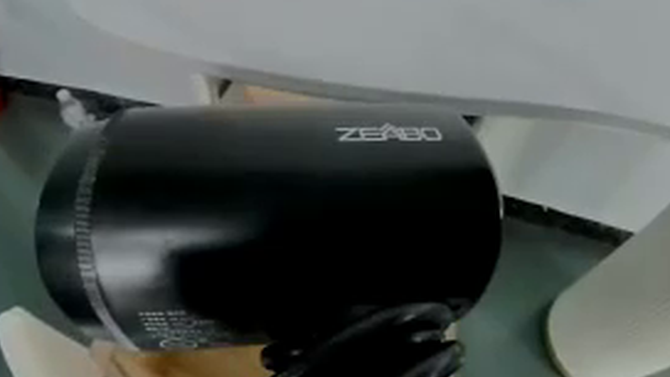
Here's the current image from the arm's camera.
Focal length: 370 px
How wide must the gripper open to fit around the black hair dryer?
Approx. 0.07 m
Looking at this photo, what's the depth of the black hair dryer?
Approx. 0.10 m
